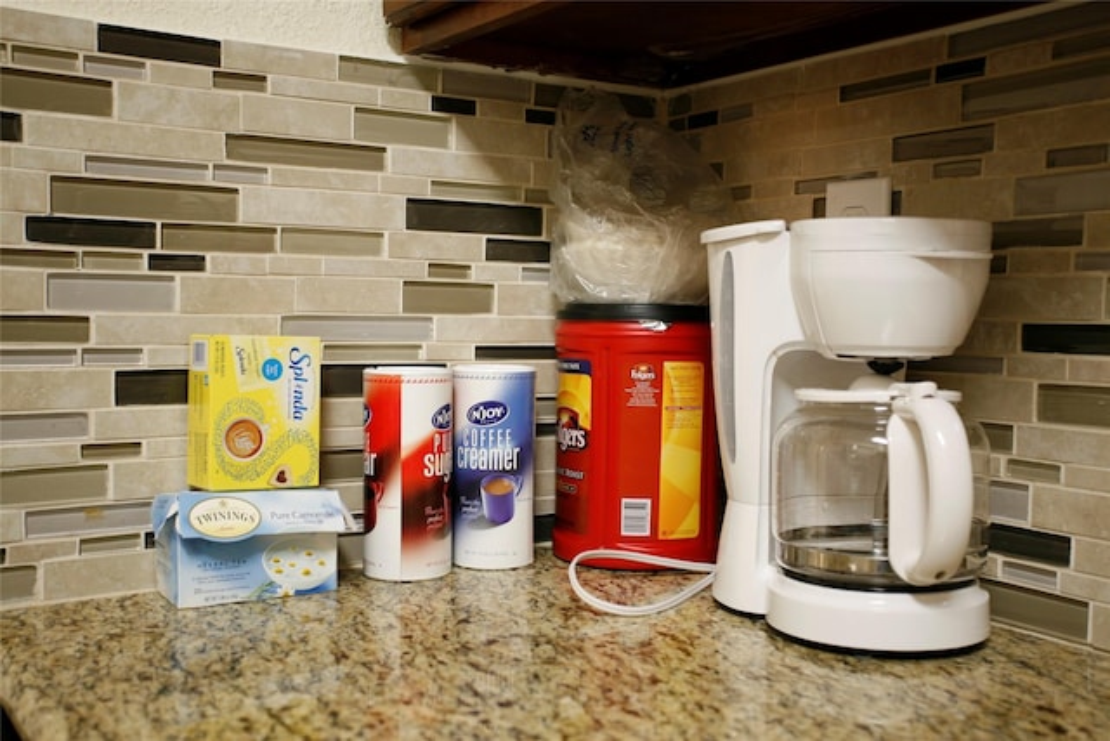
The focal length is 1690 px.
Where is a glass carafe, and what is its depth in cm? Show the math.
Pixel: (861, 488)
Edge pixels: (774, 479), (985, 498)
Apparent span = √((985 − 774)² + (498 − 479)²) = 212 px
Real span ≈ 15.5 cm
Depth = focal length × real span / apparent span = 1690 × 15.5 / 212 = 123.6 cm
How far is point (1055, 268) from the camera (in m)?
1.185
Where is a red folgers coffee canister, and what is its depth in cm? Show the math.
Pixel: (637, 432)
Edge pixels: (630, 304), (640, 564)
Apparent span = √((640 − 630)² + (564 − 304)²) = 260 px
Real span ≈ 20.5 cm
Depth = focal length × real span / apparent span = 1690 × 20.5 / 260 = 133.2 cm
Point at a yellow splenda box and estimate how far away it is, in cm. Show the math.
Pixel: (254, 412)
Edge pixels: (248, 488), (257, 335)
Apparent span = √((257 − 248)² + (488 − 335)²) = 153 px
Real span ≈ 11.3 cm
Depth = focal length × real span / apparent span = 1690 × 11.3 / 153 = 124.8 cm
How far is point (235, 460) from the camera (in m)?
1.246
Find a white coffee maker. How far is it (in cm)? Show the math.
Pixel: (835, 346)
Edge pixels: (831, 221), (838, 644)
Apparent span = √((838 − 831)² + (644 − 221)²) = 423 px
Real span ≈ 29.1 cm
Depth = focal length × real span / apparent span = 1690 × 29.1 / 423 = 116.3 cm
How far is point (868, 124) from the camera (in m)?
1.306
